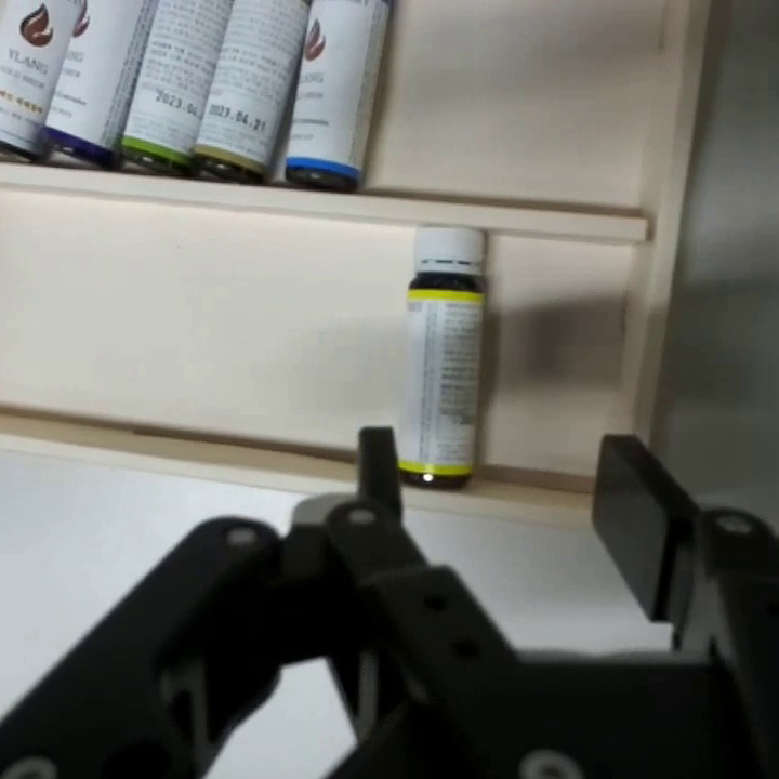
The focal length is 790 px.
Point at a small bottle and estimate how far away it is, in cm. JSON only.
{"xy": [445, 380], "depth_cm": 25.2}
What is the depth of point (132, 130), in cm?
25.3
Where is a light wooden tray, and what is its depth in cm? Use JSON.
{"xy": [94, 438], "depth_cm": 27.1}
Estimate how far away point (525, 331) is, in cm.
26.0
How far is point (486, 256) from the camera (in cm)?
25.9
